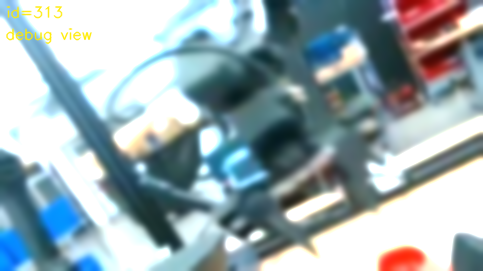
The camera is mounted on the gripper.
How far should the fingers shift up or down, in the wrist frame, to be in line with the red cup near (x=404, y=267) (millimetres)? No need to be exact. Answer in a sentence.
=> Go 202mm down.
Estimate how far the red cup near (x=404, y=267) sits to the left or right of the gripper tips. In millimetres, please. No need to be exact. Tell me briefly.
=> 111mm to the right, roughly.
